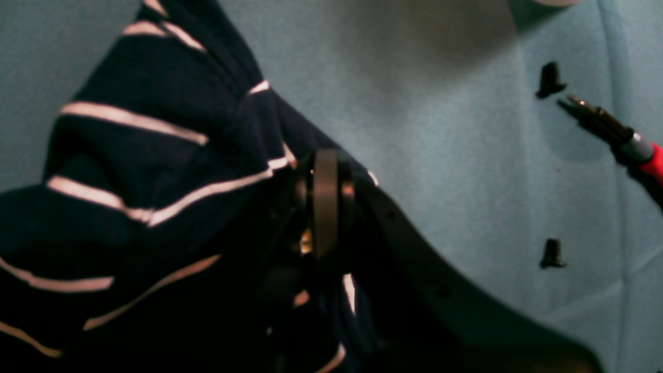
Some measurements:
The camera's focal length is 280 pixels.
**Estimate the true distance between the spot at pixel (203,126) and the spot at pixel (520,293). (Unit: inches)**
Approximately 6.7 in

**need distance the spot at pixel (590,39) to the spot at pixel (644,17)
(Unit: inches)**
Approximately 1.7 in

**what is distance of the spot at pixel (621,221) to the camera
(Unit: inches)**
Approximately 6.3 in

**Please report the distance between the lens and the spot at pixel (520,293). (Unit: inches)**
Approximately 5.8 in

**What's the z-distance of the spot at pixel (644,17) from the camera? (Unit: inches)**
Approximately 5.9 in

